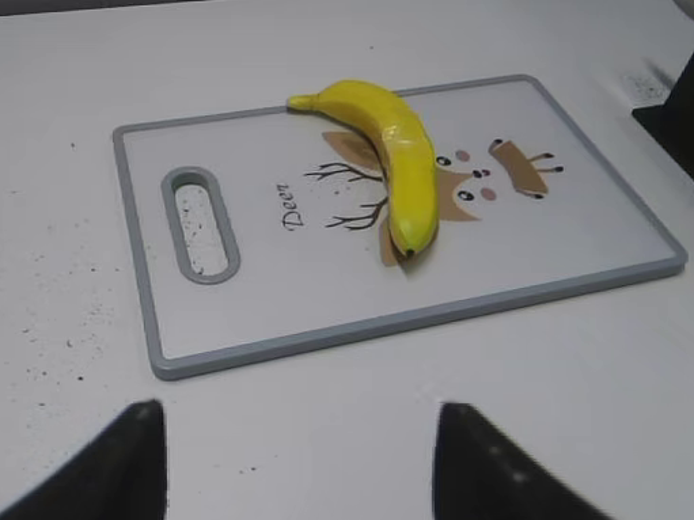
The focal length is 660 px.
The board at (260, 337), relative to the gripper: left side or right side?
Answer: left
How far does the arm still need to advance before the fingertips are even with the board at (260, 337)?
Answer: 26.6 cm
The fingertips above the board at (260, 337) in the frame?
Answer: no
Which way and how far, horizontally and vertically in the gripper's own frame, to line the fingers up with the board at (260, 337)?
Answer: left by 2.2 cm / down by 10.5 cm
